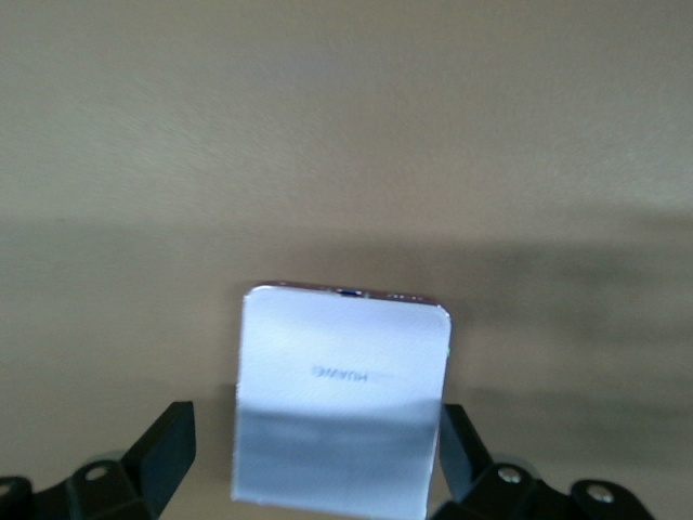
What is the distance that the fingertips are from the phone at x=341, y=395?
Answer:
About 0.6 in straight-line.
